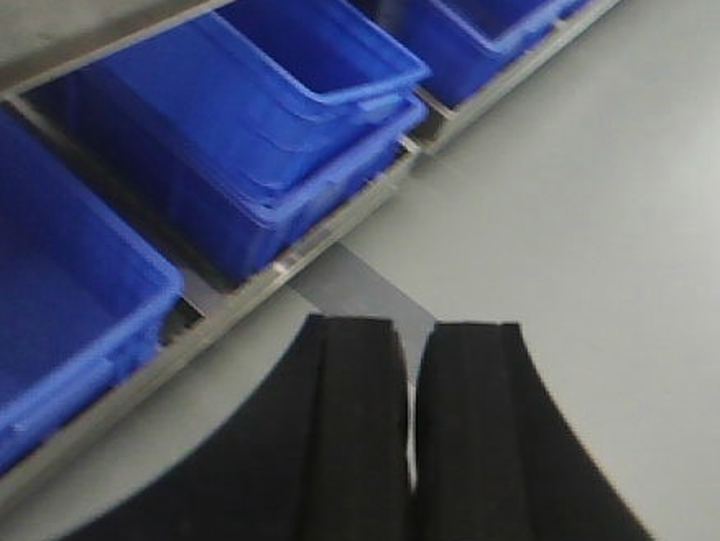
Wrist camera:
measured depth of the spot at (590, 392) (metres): 1.348
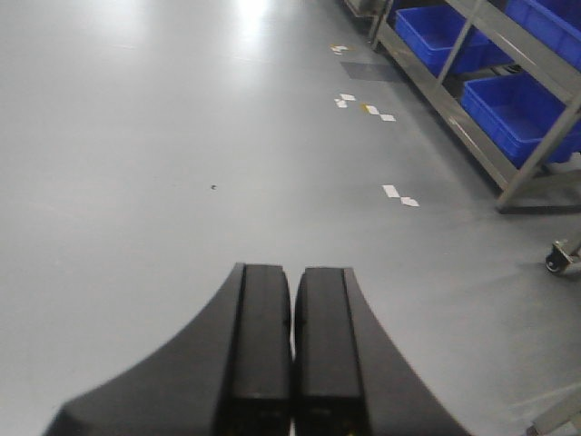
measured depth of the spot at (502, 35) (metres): 1.696
